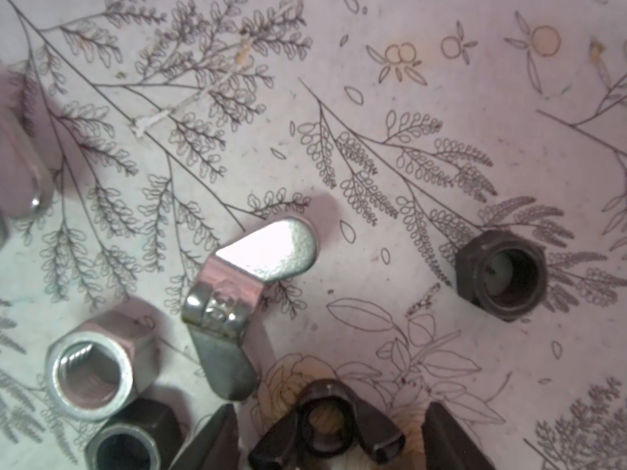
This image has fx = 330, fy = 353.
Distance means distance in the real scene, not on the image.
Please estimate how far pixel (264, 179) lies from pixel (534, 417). I'd say 4.2 inches.
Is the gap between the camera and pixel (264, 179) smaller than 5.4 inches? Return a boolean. True
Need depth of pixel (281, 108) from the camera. That's 3.8 inches.
